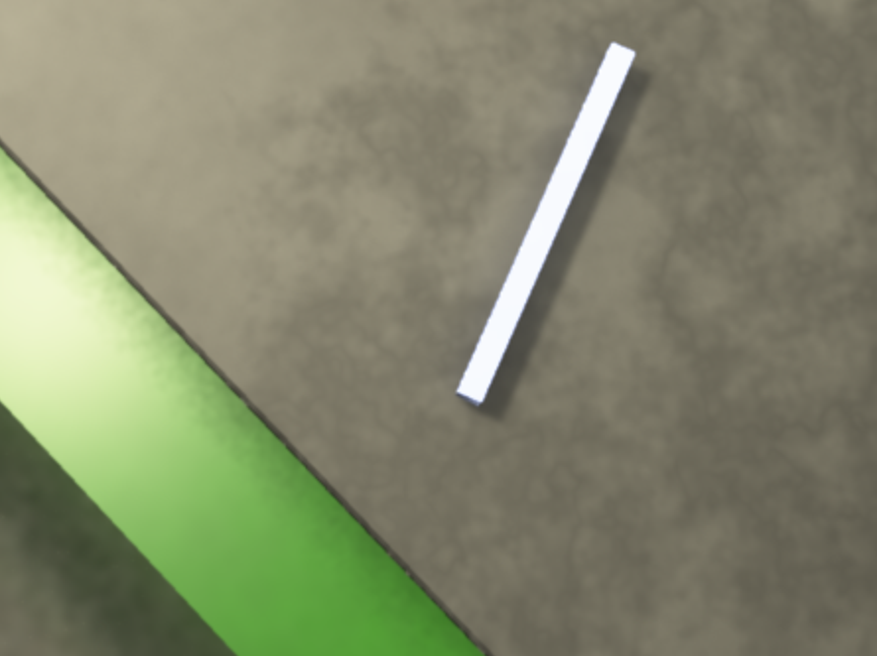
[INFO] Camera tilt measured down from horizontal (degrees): 81
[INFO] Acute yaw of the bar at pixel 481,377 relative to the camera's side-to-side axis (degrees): 66
